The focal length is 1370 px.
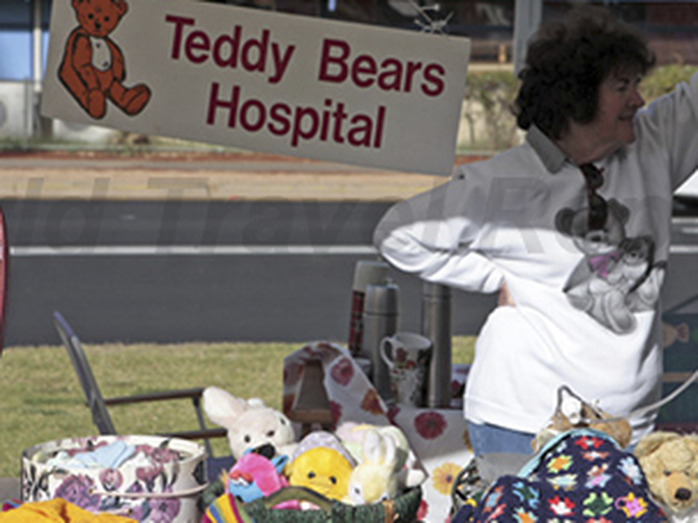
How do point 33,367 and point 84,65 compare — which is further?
point 33,367

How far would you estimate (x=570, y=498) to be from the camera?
2.68 metres

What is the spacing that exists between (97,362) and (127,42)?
4230mm

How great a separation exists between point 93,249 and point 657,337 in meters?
9.67

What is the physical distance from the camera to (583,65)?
326 centimetres

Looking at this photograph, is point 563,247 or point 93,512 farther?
point 563,247

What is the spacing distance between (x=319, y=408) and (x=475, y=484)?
734 millimetres

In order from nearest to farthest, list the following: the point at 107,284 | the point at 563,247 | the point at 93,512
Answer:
the point at 93,512, the point at 563,247, the point at 107,284

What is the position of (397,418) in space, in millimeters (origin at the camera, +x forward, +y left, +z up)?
(3839, -135, -436)

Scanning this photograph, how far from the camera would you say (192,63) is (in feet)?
12.2

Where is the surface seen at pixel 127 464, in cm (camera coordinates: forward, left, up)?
(282, 45, -41)

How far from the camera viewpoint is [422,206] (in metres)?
3.32

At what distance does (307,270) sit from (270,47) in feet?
25.6

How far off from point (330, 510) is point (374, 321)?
157 cm

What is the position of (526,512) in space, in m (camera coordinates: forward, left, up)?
(2.67, -0.34, -0.49)

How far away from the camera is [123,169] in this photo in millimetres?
18127

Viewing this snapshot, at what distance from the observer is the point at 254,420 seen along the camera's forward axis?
321 cm

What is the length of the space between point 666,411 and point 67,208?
12063 millimetres

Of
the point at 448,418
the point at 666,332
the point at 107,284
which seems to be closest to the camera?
the point at 448,418

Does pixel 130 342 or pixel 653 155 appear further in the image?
pixel 130 342

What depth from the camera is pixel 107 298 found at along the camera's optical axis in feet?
33.1

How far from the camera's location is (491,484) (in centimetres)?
292

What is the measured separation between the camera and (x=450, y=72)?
3700mm
